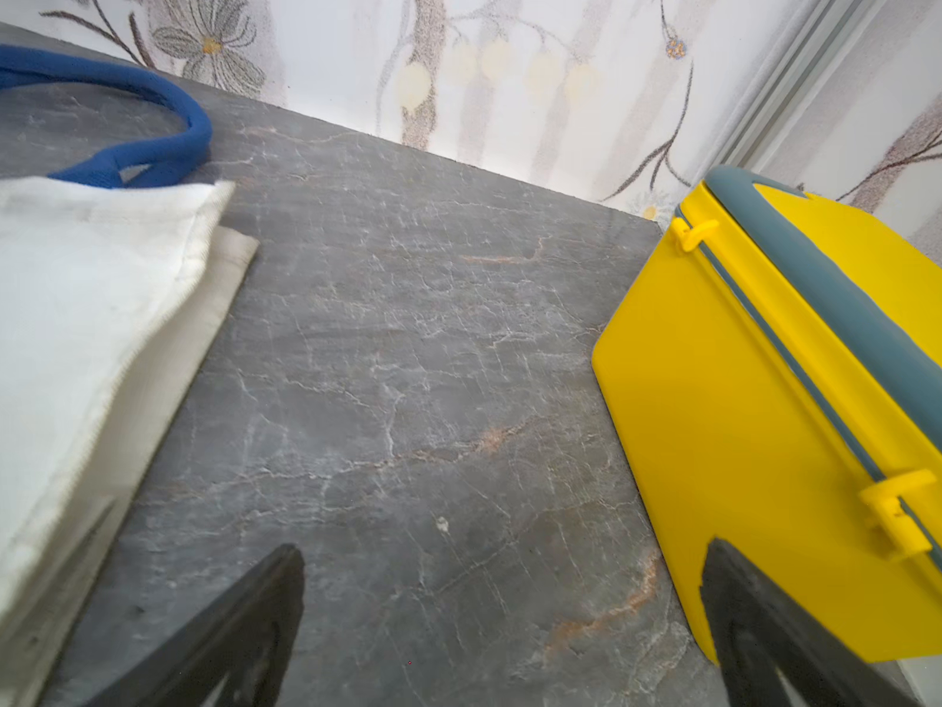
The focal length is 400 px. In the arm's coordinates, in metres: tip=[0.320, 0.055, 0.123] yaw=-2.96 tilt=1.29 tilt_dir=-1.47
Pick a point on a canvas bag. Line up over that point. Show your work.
Canvas bag: at (81, 278)
Spot straight below the gripper: (428, 668)
Error right in the image ≈ -0.198 m
Error up in the image ≈ 0.129 m
Image right, in the arm's axes = (cos(yaw), sin(yaw)) = (cos(-2.96), sin(-2.96)) = (-0.984, -0.181)
Image up, in the arm's axes = (-sin(yaw), cos(yaw)) = (0.181, -0.984)
Move = error right * image right + error up * image up = -0.198 * (-0.984, -0.181) + 0.129 * (0.181, -0.984) = (0.218, -0.091) m
Goal = tip + move = (0.320, 0.055) + (0.218, -0.091) = (0.538, -0.036) m
Length of the move = sqrt(0.218^2 + (-0.091)^2) = 0.236 m
Lined up before moving (within 0.02 m)? 0.236 >= 0.02, so no
